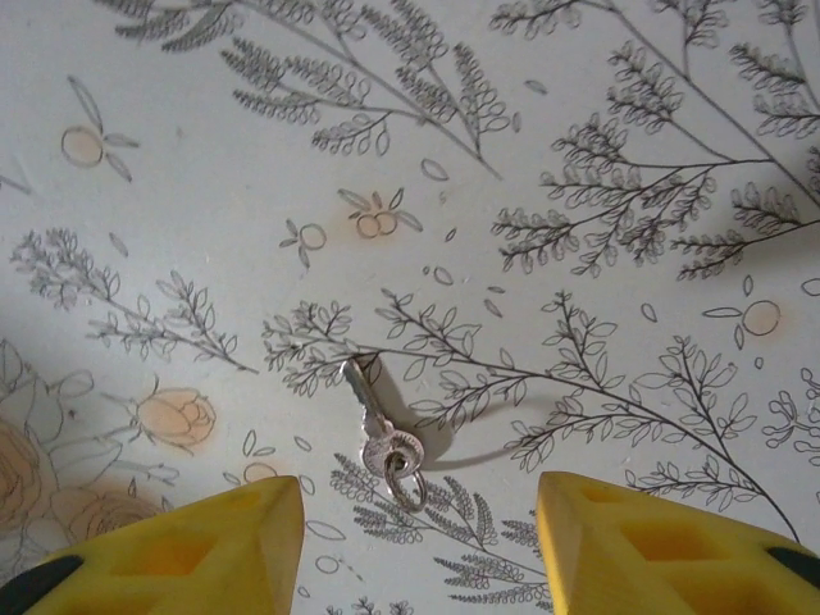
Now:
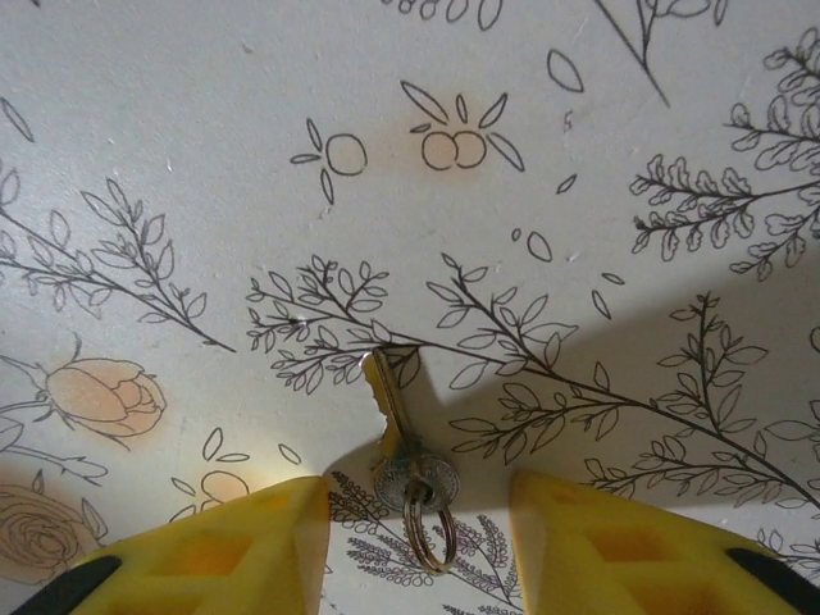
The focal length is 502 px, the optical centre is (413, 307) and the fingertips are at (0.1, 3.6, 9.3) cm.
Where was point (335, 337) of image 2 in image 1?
[322, 354]
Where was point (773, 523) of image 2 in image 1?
[666, 456]
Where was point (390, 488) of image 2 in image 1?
[376, 461]
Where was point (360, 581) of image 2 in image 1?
[368, 543]
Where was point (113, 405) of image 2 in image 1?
[181, 422]
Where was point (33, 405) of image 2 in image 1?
[129, 429]
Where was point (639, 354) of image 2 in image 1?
[528, 338]
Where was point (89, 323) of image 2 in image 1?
[163, 365]
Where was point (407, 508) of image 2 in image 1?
[387, 475]
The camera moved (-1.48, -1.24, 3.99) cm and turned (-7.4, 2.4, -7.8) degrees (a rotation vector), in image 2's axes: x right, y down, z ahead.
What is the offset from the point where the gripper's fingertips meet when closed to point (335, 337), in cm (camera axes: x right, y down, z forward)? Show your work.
Match in image 1: (322, 354)
Lens distortion: small
Corrected for the turn = (322, 354) rotated by (7.4, -2.4, 7.8) degrees = (299, 275)
Disparity in y = 275 - 337 = -62 px
Pixels from centre = 275 - 307 = -32 px
Depth = (focal length * move down - pixels from centre * move ahead) / disparity = (502 * (-1.24) - (-32) * 3.99) / (-62) = (-622.48 - (-127.68)) / (-62) = -494.8 / (-62) = 8.0 cm
Right of the camera = (x - centre x) * depth / focal length = (335 - 413) * 8.0 / 502 = -1.2 cm
Down from the camera = (y - centre y) * depth / focal length = (337 - 307) * 8.0 / 502 = 0.5 cm
From the fingertips = (right, down, depth) - fingertips = (-1.2, 0.5, 8.0) - (0.1, 3.6, 9.3) = (-1.3, -3.1, -1.3) cm
Between the fingers? no
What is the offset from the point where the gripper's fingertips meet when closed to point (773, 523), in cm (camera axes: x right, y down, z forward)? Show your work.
Match in image 1: (666, 456)
Lens distortion: small
Corrected for the turn = (666, 456) rotated by (7.4, -2.4, 7.8) degrees = (616, 415)
Disparity in x = 616 - 773 = -157 px
Pixels from centre = 616 - 413 = 203 px
Depth = (focal length * move right - pixels from centre * move ahead) / disparity = (502 * (-1.48) - 203 * 3.99) / (-157) = (-742.96 - 809.97) / (-157) = -1552.93 / (-157) = 9.9 cm
Right of the camera = (x - centre x) * depth / focal length = (773 - 413) * 9.9 / 502 = 7.1 cm
Down from the camera = (y - centre y) * depth / focal length = (523 - 307) * 9.9 / 502 = 4.3 cm
From the fingertips = (right, down, depth) - fingertips = (7.1, 4.3, 9.9) - (0.1, 3.6, 9.3) = (7.0, 0.7, 0.6) cm
Between the fingers? no
